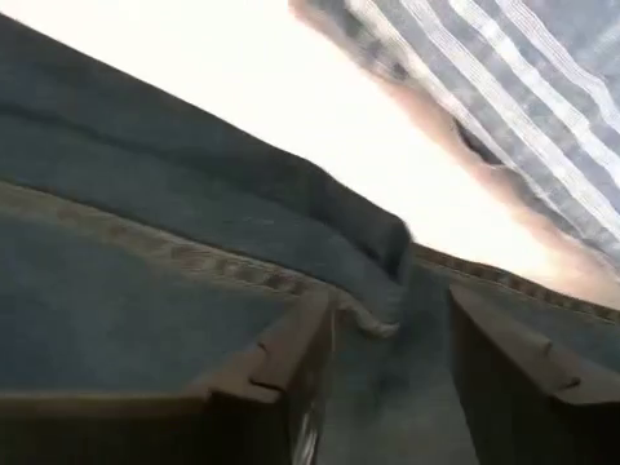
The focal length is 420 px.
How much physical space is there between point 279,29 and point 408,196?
0.346ft

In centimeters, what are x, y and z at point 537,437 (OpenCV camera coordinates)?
(3.4, 3.0, 5.9)

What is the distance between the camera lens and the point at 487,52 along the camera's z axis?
16.0cm

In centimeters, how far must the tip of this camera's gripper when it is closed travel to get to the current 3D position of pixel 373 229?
8.7

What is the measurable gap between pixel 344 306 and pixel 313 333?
108 mm

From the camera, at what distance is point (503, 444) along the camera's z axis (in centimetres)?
7.0

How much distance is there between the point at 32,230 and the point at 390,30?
170 mm

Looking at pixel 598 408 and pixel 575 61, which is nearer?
pixel 598 408

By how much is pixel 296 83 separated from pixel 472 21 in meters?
0.086

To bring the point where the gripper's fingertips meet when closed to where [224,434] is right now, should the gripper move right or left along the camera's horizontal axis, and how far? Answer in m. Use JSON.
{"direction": "left", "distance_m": 0.029}

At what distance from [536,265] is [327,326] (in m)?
0.146

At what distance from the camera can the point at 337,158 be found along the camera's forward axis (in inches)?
8.06

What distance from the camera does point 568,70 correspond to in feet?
0.525

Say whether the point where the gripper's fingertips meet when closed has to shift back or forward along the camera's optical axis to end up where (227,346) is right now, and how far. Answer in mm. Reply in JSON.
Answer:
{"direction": "forward", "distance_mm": 74}

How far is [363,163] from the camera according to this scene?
0.202 metres

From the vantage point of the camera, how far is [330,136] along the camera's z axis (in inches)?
8.12

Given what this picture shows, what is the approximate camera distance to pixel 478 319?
8.1 centimetres

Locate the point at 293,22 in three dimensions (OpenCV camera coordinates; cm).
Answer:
(-0.8, -10.4, 20.9)

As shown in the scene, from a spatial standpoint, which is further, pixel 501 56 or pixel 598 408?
pixel 501 56

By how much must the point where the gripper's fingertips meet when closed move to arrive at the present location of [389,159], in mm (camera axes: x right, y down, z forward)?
(18, -54, 93)

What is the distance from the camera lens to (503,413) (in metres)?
0.069

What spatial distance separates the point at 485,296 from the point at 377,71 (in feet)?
0.386

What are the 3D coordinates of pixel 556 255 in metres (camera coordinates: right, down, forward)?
(0.116, 0.011, 0.187)

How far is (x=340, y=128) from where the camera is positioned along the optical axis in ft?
0.673

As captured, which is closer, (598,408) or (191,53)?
(598,408)
